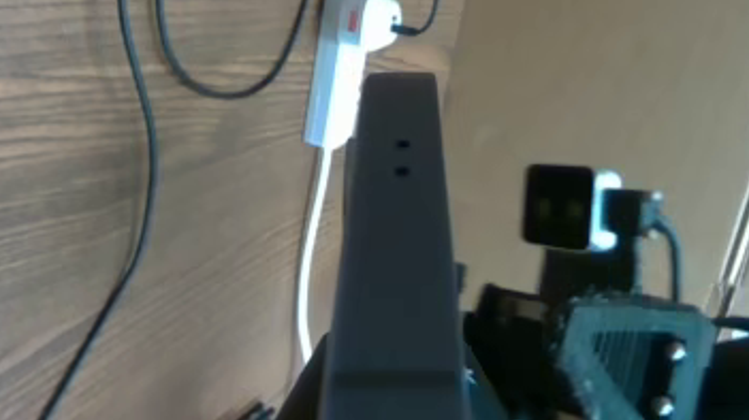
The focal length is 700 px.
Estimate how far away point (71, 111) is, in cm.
39.4
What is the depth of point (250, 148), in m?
0.578
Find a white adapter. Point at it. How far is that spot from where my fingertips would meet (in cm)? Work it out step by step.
Where the fingertips would meet: at (398, 367), depth ≈ 9.5 cm
White adapter: at (363, 13), depth ≈ 59.6 cm
Ahead = object depth - fingertip depth = 59.6 - 9.5 = 50.1 cm
Right of the fingertips ≈ -3.5 cm
Down from the fingertips ≈ -12.7 cm
Distance = √(ahead² + right² + down²) = √(50.1² + (-3.5)² + (-12.7)²) = 51.8 cm
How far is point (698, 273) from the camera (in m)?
0.912
